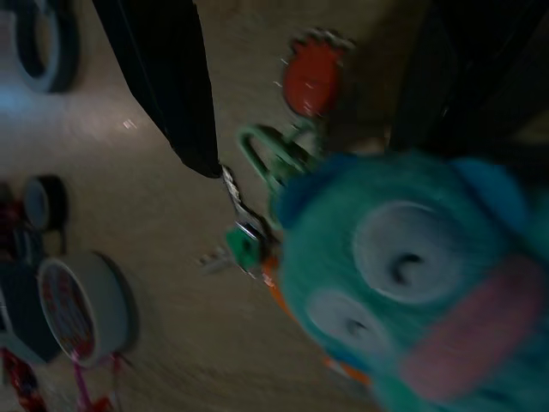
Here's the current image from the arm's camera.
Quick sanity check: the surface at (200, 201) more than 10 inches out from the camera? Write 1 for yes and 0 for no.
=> 0
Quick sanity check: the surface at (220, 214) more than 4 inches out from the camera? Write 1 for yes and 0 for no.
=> 1
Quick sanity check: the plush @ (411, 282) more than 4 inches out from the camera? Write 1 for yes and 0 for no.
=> 0
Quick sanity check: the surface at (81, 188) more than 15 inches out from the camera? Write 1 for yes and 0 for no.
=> 0
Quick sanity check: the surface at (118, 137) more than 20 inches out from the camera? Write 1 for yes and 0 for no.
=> 0
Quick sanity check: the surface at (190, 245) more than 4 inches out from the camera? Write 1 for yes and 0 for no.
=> 1
